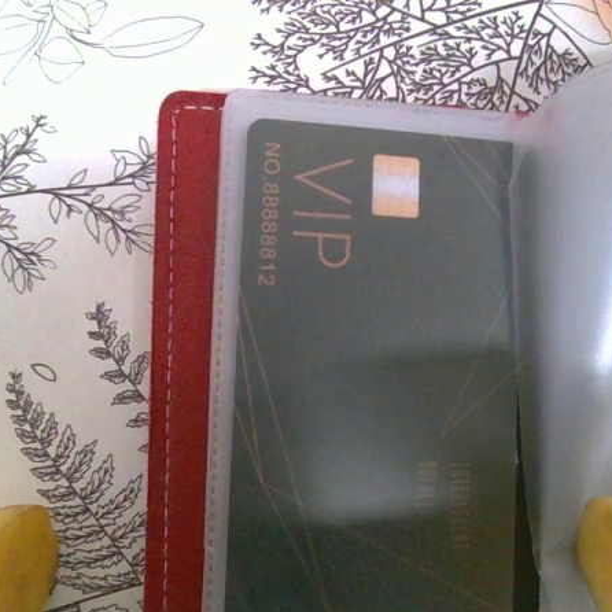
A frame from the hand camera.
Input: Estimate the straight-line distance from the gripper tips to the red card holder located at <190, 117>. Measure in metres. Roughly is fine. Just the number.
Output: 0.08
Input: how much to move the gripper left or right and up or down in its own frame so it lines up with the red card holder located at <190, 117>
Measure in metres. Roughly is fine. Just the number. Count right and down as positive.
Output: -0.02, -0.06
